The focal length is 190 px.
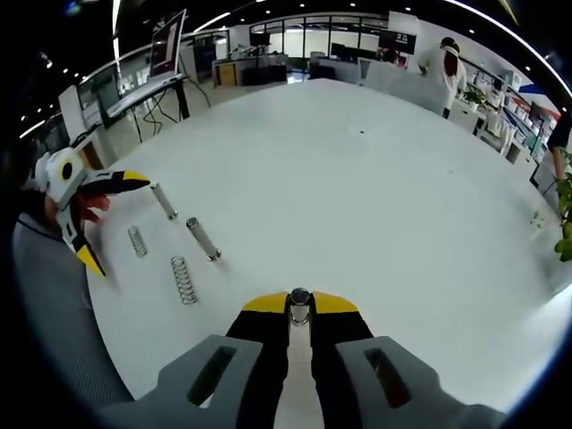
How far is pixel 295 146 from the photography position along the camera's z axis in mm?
341

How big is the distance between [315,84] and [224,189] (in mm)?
810

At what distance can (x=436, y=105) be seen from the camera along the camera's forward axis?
64.2 cm

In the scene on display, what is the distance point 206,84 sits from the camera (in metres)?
3.972

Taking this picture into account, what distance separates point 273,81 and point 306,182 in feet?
16.719

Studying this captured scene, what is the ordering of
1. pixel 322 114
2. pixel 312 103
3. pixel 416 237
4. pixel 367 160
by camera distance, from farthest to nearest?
pixel 312 103, pixel 322 114, pixel 367 160, pixel 416 237

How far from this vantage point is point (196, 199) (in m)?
0.247

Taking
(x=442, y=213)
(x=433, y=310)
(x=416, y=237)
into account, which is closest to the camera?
(x=433, y=310)

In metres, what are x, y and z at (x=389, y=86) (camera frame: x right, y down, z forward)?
(0.521, -0.679, 0.767)

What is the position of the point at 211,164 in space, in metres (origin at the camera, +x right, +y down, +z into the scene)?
(-0.146, -0.084, 0.307)

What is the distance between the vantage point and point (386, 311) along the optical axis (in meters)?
0.146

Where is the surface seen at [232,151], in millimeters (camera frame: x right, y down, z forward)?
(-114, -112, 332)

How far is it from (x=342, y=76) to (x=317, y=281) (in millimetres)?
4232

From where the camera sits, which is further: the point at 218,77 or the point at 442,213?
the point at 218,77

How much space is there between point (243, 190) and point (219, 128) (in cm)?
26.4

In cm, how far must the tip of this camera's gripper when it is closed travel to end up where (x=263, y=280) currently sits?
5.8

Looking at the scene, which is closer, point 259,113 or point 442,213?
point 442,213

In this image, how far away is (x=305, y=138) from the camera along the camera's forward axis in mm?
363

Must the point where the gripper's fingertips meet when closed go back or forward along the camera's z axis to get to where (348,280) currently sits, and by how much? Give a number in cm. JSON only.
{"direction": "forward", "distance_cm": 4.6}

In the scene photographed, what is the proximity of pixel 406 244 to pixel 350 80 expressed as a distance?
404.4cm

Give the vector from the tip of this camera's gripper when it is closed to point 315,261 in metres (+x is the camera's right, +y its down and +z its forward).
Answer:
(0.018, -0.011, 0.060)

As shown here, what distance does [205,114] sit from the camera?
0.503 m

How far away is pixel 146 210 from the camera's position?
234 mm

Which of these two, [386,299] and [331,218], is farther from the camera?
[331,218]

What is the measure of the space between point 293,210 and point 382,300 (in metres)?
0.145

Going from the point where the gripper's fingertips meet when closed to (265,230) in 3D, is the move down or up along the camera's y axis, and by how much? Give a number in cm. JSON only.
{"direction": "up", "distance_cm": 4.0}

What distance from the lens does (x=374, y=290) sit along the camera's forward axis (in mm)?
161
